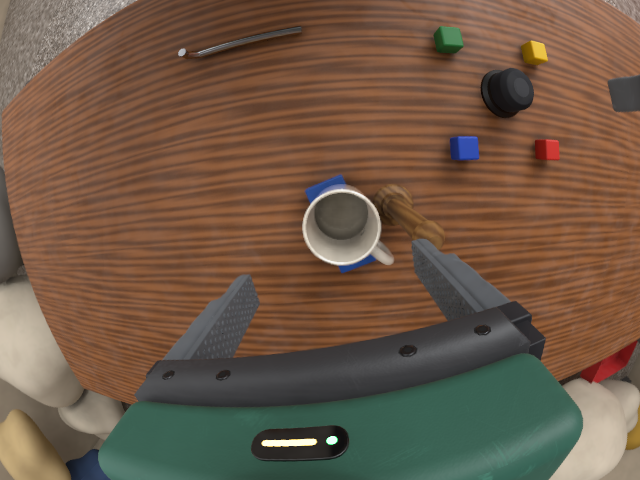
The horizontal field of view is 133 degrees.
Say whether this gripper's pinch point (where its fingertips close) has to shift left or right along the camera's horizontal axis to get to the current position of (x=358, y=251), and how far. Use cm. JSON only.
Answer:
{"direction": "right", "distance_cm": 3.2}

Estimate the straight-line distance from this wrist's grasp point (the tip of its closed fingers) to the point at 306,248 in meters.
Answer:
0.20

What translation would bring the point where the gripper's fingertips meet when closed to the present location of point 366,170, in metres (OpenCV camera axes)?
(0.051, -0.112, 0.158)

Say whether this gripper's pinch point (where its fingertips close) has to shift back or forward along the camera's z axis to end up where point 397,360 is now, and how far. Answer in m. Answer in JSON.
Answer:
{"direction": "back", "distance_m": 0.124}

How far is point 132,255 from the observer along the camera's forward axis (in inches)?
15.90

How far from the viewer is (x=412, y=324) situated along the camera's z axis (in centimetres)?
40.3

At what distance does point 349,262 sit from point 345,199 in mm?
90

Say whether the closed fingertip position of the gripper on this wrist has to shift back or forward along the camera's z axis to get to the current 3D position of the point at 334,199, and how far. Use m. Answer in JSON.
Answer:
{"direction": "forward", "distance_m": 0.146}

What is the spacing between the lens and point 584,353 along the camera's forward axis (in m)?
0.41

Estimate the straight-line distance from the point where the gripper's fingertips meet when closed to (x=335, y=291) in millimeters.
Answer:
217

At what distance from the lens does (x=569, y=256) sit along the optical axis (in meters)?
0.35

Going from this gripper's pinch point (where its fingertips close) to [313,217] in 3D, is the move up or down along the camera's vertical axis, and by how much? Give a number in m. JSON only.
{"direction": "up", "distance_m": 0.050}

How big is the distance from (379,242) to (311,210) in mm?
93

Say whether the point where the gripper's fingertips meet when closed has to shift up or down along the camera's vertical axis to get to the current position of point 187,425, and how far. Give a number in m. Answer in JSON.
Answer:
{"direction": "down", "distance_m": 0.020}

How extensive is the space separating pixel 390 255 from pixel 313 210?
0.10 metres

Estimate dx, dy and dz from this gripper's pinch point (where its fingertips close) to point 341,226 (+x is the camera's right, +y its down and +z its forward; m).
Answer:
(0.018, -0.040, 0.155)

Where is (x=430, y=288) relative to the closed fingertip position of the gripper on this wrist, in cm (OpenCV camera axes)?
(5.3, 0.4, -4.0)

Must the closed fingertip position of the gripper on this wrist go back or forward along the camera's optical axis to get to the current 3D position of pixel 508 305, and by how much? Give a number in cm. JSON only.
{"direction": "back", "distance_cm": 10.6}

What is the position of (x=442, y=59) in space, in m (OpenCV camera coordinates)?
(0.164, -0.241, 0.289)

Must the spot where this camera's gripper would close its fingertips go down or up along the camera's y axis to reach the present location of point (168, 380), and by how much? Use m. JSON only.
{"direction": "down", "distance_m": 0.019}
